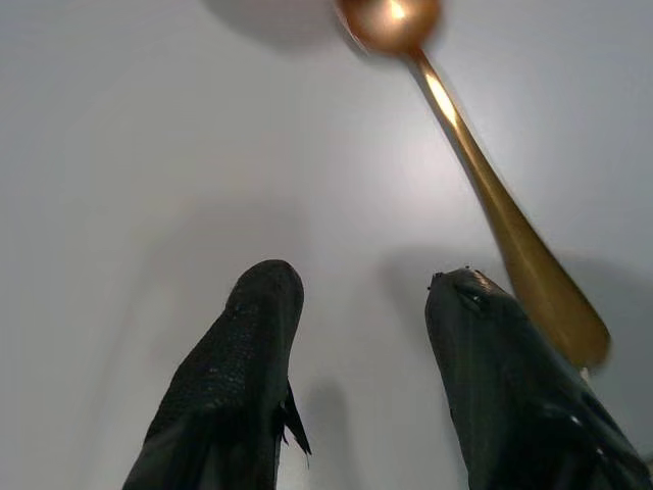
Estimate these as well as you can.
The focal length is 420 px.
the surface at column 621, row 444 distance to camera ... 5.8 centimeters
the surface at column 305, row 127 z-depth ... 18.0 centimeters
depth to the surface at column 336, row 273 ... 15.5 centimeters
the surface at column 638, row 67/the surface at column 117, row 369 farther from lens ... The surface at column 117, row 369
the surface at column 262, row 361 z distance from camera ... 6.7 centimeters
